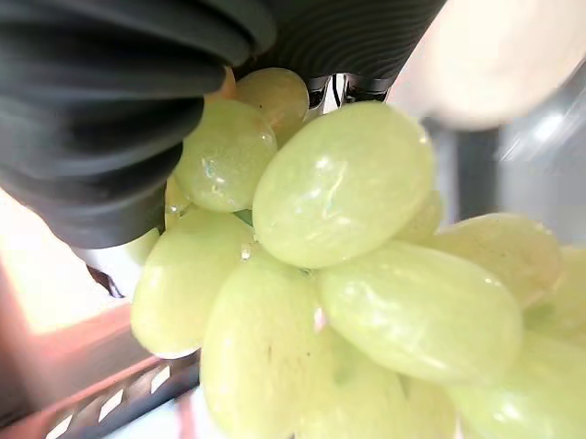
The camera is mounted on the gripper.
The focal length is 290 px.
What distance is point [246, 413] from the camera at?
0.060 m

Check which of point [25, 175] and point [192, 266] is farther from the camera.
Point [192, 266]

Work out how far point [210, 364] is from the camera's viewpoint.
0.064 m

i need the depth for point [187, 290]
0.076 m

What is the depth value of point [324, 124]?
0.065 m

Using depth, how far is point [210, 364] from point [187, 290]?
0.020 m

What's the depth to point [363, 266]?
0.066 m

